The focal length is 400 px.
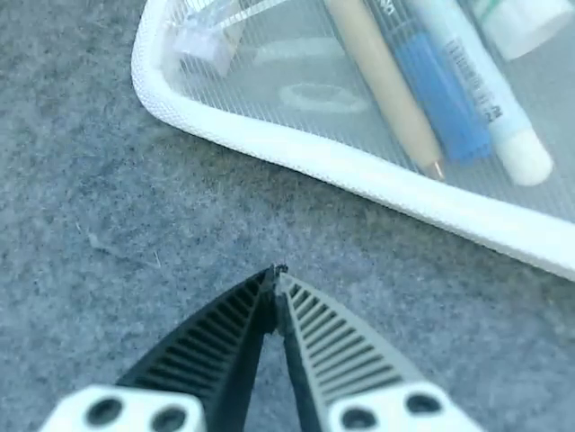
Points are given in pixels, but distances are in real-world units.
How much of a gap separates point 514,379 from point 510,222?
0.048 m

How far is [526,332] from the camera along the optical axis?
0.124 metres

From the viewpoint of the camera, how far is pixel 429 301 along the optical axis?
132 mm

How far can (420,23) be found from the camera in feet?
0.465

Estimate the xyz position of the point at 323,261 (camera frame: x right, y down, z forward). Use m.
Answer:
(0.013, 0.015, 0.142)

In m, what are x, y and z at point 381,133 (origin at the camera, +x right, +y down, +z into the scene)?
(0.033, -0.029, 0.142)

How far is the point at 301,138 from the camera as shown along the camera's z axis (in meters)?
0.134

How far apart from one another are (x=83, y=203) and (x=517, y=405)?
0.170m

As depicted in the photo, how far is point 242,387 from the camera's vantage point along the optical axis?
98mm

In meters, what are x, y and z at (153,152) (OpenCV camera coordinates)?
(-0.053, -0.026, 0.161)

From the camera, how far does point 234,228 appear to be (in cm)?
15.0

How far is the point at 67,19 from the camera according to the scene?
0.177 m

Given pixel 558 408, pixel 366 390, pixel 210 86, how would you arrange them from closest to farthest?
pixel 366 390 < pixel 558 408 < pixel 210 86

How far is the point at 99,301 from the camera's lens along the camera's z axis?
0.160m

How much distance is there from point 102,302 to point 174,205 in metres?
0.047

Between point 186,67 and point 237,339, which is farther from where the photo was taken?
point 186,67

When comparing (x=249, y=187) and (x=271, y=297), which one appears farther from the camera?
(x=249, y=187)

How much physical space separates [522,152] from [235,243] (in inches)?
3.95

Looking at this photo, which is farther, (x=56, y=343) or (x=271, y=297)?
(x=56, y=343)

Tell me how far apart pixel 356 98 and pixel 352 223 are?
0.045 meters

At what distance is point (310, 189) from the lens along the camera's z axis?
14.6 centimetres

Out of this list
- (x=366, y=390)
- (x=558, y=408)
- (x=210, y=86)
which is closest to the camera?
(x=366, y=390)

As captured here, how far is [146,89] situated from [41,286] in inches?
3.55
